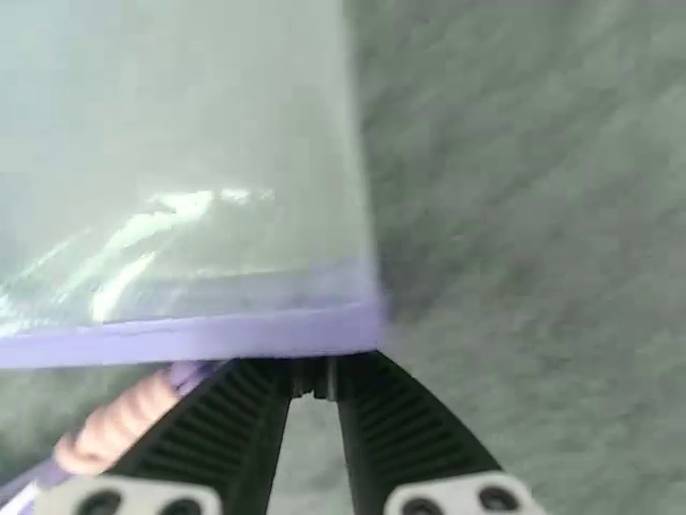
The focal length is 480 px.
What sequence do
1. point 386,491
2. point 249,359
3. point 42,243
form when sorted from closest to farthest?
point 386,491 < point 249,359 < point 42,243

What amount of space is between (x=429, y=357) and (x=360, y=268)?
3.1 centimetres

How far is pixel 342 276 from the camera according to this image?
0.13 metres

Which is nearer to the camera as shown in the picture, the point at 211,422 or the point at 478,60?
the point at 211,422

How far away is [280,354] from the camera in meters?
0.11

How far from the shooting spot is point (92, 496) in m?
0.07

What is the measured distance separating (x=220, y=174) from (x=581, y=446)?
12.2cm

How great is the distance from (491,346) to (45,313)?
0.415 ft

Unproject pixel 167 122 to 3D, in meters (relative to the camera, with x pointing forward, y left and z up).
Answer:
(0.127, 0.048, 0.035)

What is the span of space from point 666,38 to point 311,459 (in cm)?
14.2

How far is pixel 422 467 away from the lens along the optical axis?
0.08m

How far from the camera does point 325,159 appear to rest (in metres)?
0.12

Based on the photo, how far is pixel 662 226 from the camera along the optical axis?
0.12 meters

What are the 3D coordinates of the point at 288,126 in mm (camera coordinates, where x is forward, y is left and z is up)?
(124, 16, 34)

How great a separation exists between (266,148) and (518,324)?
0.08 meters

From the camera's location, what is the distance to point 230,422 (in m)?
0.09

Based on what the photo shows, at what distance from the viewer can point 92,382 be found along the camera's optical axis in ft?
0.47

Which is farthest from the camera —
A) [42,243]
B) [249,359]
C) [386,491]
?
[42,243]

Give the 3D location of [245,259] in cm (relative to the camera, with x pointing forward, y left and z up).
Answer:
(13.1, 2.9, 0.0)

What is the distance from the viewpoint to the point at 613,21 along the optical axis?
11.1cm

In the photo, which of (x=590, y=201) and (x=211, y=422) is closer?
(x=211, y=422)

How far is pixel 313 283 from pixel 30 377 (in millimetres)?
94
